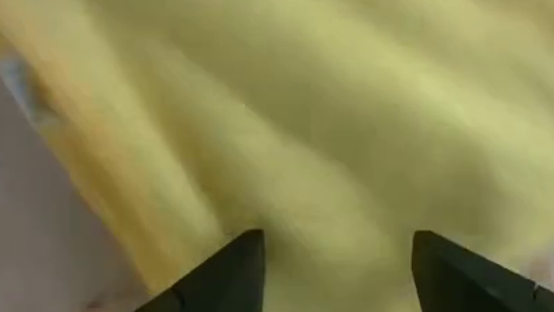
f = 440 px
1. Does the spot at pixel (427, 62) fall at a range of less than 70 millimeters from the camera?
No.
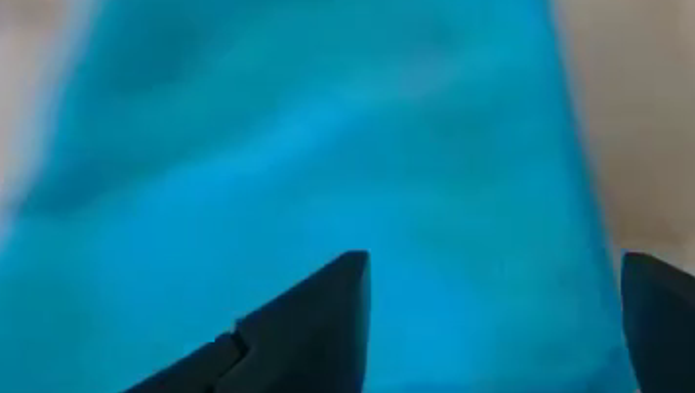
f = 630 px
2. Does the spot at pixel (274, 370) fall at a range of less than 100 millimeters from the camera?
Yes.
